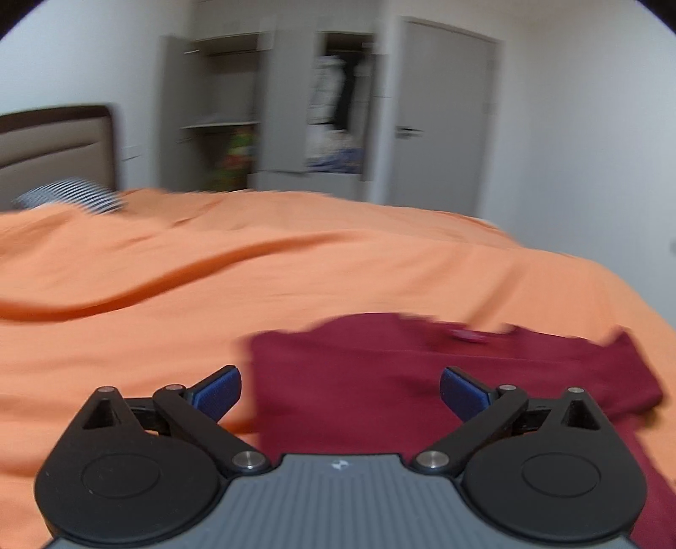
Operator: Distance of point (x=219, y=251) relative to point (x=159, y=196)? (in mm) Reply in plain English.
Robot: Point (x=159, y=196) and point (x=219, y=251) are 1351 mm apart.
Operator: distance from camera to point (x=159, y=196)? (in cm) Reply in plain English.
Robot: In this image, the depth of point (x=159, y=196) is roughly 143.4 cm.
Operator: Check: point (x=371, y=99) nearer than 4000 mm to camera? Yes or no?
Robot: yes
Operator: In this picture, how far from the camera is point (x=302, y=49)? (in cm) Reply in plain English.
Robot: From the lens, point (x=302, y=49) is about 208.1 cm away.
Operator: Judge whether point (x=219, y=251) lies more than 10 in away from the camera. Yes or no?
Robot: yes
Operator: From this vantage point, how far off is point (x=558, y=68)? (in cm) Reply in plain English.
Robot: From the viewpoint of this photo, point (x=558, y=68) is 163.1 cm away.
